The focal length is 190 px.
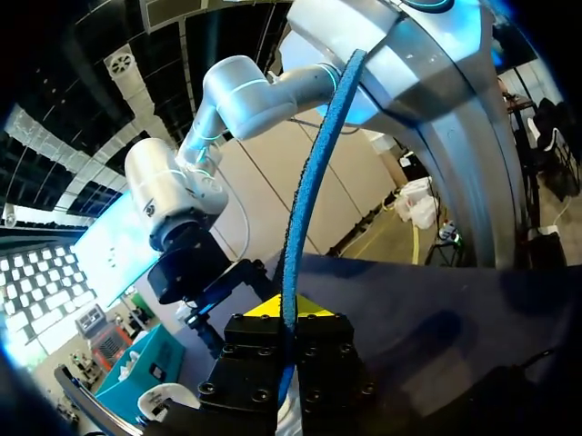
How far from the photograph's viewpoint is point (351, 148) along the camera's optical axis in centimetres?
246.2

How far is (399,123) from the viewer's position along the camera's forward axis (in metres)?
0.396

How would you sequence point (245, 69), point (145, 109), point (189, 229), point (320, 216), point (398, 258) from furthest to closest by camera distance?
point (145, 109) > point (320, 216) > point (398, 258) > point (245, 69) > point (189, 229)

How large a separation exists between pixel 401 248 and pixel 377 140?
1.684 m

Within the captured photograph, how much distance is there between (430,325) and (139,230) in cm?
172.6

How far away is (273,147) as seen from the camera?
2.182 metres

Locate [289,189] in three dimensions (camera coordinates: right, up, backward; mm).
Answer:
(2, 393, -2264)

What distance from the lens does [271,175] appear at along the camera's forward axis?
2.196m

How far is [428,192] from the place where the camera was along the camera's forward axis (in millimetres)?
1625

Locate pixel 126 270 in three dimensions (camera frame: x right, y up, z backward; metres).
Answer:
(-1.309, -0.385, -1.100)

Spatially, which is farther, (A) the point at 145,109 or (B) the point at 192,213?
(A) the point at 145,109

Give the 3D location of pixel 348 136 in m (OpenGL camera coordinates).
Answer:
(0.839, 1.216, -2.444)

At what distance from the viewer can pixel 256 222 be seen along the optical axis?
2.202 metres

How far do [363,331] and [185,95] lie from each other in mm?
5745

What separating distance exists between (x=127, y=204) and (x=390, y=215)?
2872 mm

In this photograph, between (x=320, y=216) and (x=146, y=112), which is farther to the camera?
(x=146, y=112)

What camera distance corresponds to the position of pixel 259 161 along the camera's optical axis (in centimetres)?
214.8

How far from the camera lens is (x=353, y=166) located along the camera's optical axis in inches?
97.84

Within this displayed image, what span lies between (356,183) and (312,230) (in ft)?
2.965

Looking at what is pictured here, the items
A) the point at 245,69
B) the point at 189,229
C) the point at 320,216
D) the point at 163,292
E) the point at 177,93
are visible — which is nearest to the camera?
the point at 163,292

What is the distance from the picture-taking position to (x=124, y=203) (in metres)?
1.150

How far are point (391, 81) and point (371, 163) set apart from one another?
2583 millimetres

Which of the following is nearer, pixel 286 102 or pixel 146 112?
pixel 286 102
